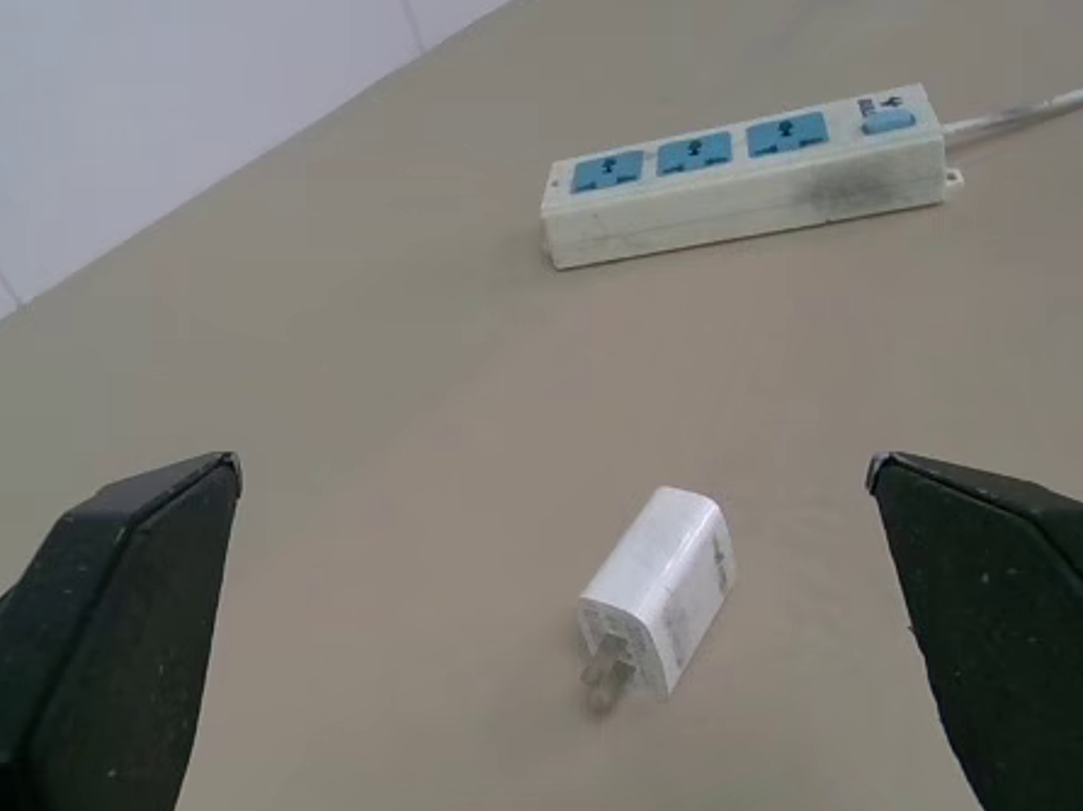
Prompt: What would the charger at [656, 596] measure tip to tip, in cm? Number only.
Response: 6.5

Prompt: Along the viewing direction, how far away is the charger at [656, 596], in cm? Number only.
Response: 24.3

